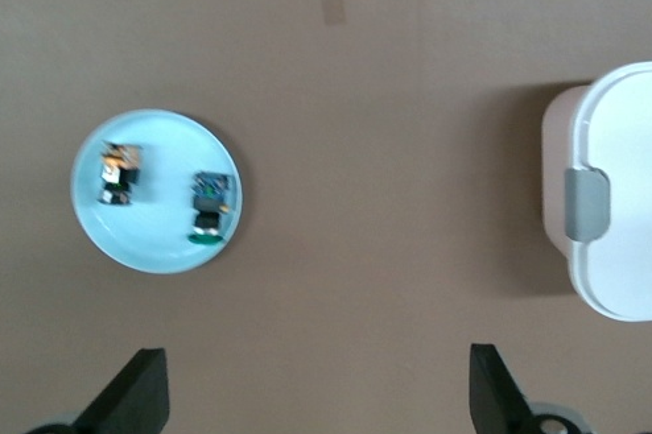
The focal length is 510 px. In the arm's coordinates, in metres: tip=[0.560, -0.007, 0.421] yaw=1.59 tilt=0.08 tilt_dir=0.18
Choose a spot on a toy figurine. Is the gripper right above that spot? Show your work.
Toy figurine: at (209, 207)
Where the gripper would land: (340, 154)
Gap right in the picture ≈ -0.144 m
Gap up in the picture ≈ -0.051 m
Picture right, in the arm's axes = (cos(yaw), sin(yaw)) = (cos(1.59), sin(1.59)) = (-0.019, 1.000)
Picture up, in the arm's axes = (-sin(yaw), cos(yaw)) = (-1.000, -0.019)
Move = gap right × picture right + gap up × picture up = -0.144 × (-0.019, 1.000) + (-0.051) × (-1.000, -0.019) = (0.054, -0.143) m
Target = tip + move = (0.560, -0.007) + (0.054, -0.143) = (0.614, -0.150) m
Length of the move = √(0.054² + (-0.143)²) = 0.153 m
Lined up (within 0.02 m)? 0.153 ≥ 0.02, so no
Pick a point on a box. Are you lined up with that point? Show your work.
Box: at (639, 249)
Where the gripper would land: (340, 154)
Gap right in the picture ≈ 0.268 m
Gap up in the picture ≈ -0.068 m
Picture right, in the arm's axes = (cos(yaw), sin(yaw)) = (cos(1.59), sin(1.59)) = (-0.019, 1.000)
Picture up, in the arm's axes = (-sin(yaw), cos(yaw)) = (-1.000, -0.019)
Move = gap right × picture right + gap up × picture up = 0.268 × (-0.019, 1.000) + (-0.068) × (-1.000, -0.019) = (0.063, 0.269) m
Target = tip + move = (0.560, -0.007) + (0.063, 0.269) = (0.623, 0.262) m
Length of the move = √(0.063² + 0.269²) = 0.276 m
Lined up (within 0.02 m)? 0.276 ≥ 0.02, so no
